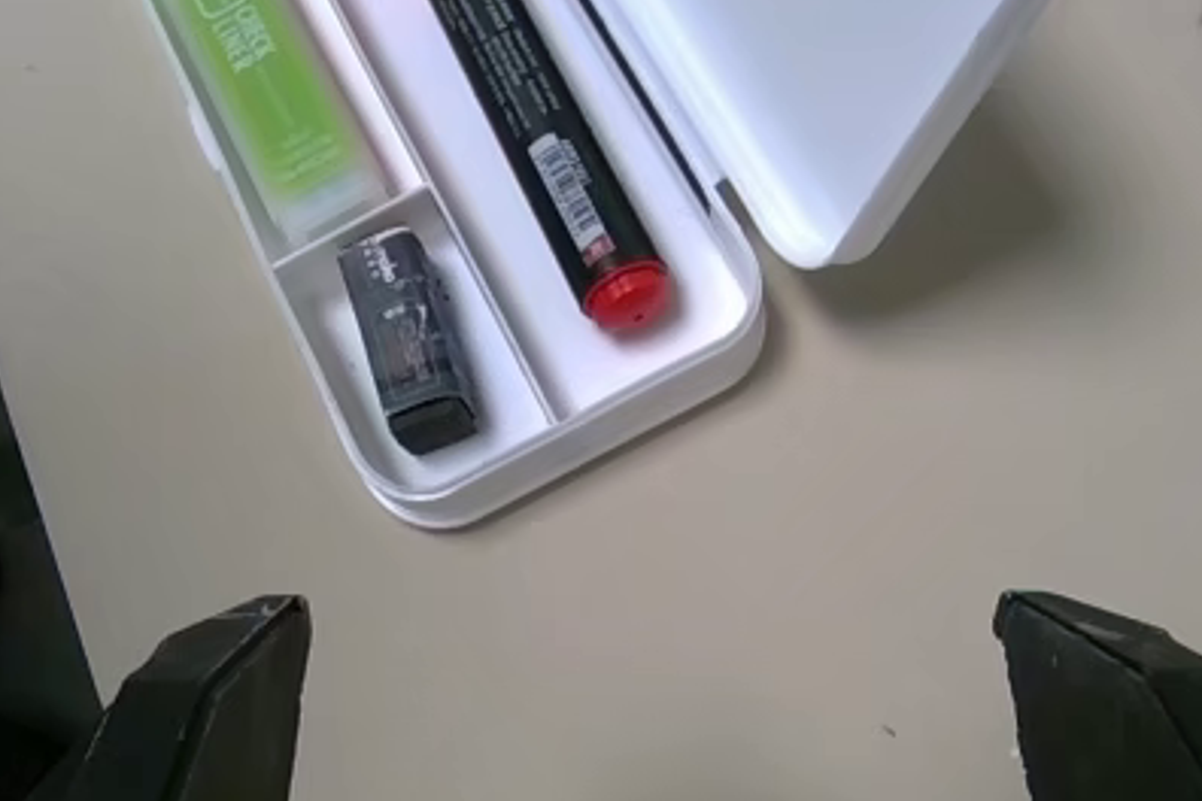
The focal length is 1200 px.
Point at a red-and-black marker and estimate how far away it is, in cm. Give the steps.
Location: (584, 207)
Opposite edges: (486, 108), (556, 72)
Size in pixels = sqrt((556 - 486)^2 + (108 - 72)^2) = 79 px
Actual size ≈ 1.6 cm
Depth = focal length * actual size / size in pixels = 1200 * 1.6 / 79 = 24.3 cm
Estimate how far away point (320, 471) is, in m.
0.24
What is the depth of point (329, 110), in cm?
24.7
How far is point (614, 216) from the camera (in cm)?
22.7
